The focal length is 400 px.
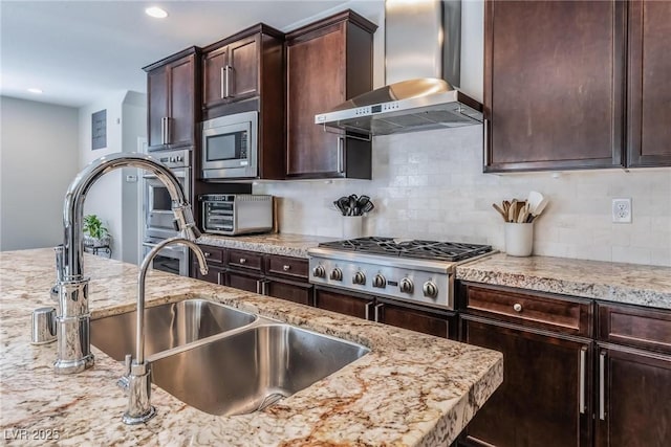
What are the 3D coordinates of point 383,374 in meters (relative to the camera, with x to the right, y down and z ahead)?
(0.09, 0.28, 0.73)

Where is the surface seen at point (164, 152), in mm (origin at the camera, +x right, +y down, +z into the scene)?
(-1535, -638, 3566)

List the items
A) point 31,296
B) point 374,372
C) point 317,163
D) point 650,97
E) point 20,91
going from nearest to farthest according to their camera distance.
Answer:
1. point 374,372
2. point 31,296
3. point 650,97
4. point 317,163
5. point 20,91

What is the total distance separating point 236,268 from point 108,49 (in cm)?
253

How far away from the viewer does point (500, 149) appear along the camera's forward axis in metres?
1.99

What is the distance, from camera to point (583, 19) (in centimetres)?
175

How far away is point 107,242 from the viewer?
5355 mm

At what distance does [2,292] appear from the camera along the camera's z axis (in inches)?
53.4

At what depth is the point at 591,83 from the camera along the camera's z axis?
173 cm

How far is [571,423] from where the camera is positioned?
1529 mm

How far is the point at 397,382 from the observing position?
0.70m

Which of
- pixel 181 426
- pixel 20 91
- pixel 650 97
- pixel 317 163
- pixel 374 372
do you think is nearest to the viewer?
pixel 181 426

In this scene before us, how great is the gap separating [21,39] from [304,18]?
2528 mm

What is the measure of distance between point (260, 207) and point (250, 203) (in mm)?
120

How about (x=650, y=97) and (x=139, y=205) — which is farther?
(x=139, y=205)

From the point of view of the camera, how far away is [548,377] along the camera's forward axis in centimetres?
157

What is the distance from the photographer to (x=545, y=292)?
1.58 m

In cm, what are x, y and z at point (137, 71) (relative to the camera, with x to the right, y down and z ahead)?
(-216, -166, 436)

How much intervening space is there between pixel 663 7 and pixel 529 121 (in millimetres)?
612

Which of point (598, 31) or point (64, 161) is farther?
point (64, 161)

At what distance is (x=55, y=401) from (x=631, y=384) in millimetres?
1715

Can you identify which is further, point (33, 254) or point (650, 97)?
point (33, 254)

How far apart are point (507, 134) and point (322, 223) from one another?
5.12ft
